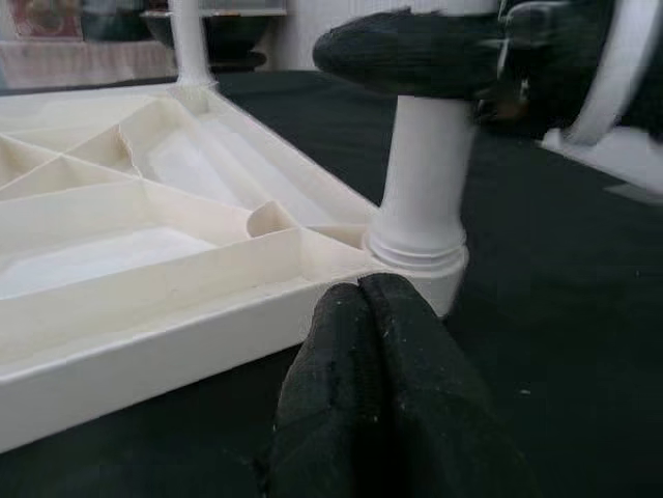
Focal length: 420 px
Tell me how far into the scene point (399,131) sits, measured from the camera. (Unit: centimetres) A rough figure will do. Answer in JSON.
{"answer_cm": 19}
Now find how far point (399,131) is from point (558,25). (Unit: centimetres) A rough figure will do. Answer in JSON.
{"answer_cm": 7}
What's the front-to-back distance from point (443,87) to point (299,17), relative to the camera? (Unit: centimetres) A rough figure will do. Answer in JSON.
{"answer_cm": 92}
Quick one: depth of point (636,381)? (Unit: centimetres) A rough figure will do. Answer in JSON.
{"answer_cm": 20}
What's the camera's distance to point (558,25)? (Unit: centimetres) A rough figure will do. Answer in JSON.
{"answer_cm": 14}
